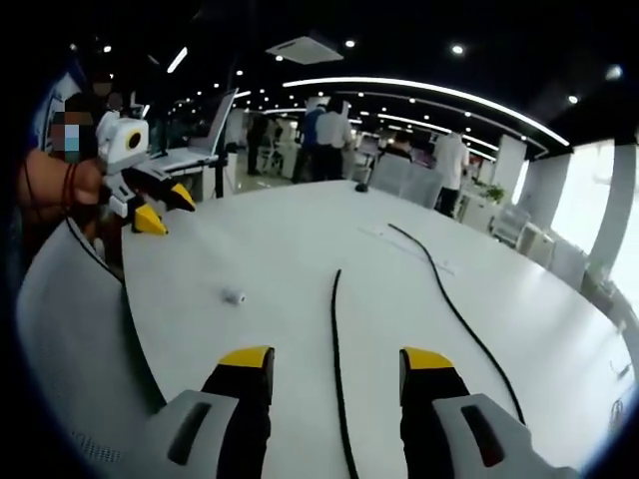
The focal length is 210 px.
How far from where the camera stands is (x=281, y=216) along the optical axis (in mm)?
599

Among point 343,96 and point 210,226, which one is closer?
point 210,226

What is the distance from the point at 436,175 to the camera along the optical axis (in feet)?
3.571

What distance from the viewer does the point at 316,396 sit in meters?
0.187

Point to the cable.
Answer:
[337, 370]

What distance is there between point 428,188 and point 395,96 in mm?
4777

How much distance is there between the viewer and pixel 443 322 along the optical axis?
1.028 ft

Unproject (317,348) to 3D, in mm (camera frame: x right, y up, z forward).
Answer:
(-14, -126, 245)

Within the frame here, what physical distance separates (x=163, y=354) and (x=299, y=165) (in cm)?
394.7

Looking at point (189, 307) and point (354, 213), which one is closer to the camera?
point (189, 307)

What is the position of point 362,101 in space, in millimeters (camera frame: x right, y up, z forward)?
(951, 4061, 4746)

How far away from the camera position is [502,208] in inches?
94.83

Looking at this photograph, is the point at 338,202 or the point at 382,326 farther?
the point at 338,202

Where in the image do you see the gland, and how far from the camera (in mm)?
(234,296), 290 mm

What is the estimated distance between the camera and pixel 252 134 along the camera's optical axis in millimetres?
4650

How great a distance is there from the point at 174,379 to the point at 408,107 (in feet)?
20.581

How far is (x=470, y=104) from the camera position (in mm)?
3214

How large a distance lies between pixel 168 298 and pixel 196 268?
3.43 inches

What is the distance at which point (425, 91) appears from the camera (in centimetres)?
353.1
